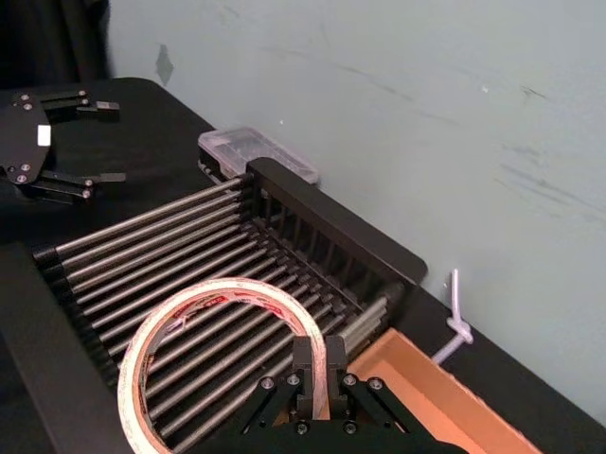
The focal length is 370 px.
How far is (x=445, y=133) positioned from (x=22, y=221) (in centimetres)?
45.1

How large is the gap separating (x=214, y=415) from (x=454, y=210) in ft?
0.901

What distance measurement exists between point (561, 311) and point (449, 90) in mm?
213

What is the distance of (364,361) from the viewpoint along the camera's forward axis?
0.288 metres

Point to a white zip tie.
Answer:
[456,319]

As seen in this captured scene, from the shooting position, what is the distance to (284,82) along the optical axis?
1.551ft

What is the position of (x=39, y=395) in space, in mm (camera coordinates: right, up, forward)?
(-138, -85, 192)

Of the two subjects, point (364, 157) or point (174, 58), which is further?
point (174, 58)

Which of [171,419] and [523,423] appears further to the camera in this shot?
[523,423]

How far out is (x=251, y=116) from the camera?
55.1cm

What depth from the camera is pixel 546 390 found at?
333mm

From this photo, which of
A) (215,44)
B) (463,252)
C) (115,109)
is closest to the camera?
(115,109)

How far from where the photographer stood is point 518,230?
31.8cm

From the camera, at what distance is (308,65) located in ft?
1.420

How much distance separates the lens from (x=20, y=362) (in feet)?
0.668

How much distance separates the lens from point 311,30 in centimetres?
41.0

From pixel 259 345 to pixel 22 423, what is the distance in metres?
0.174

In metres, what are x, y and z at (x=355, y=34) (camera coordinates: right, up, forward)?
(0.050, 0.199, 0.371)
